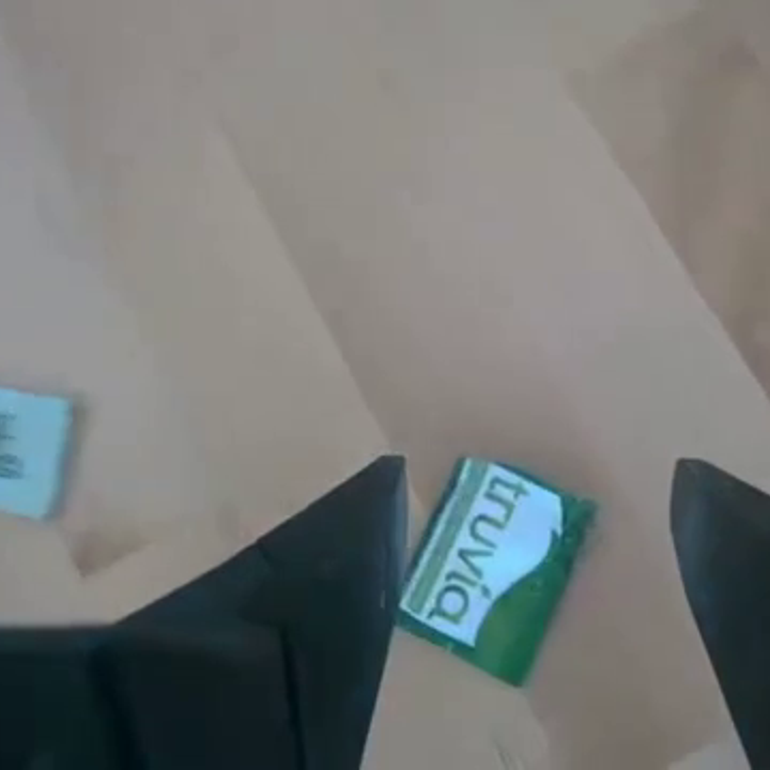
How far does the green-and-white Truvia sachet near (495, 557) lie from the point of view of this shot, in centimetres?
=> About 17.8 cm.
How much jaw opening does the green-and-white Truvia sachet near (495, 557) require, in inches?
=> About 1.5 in.
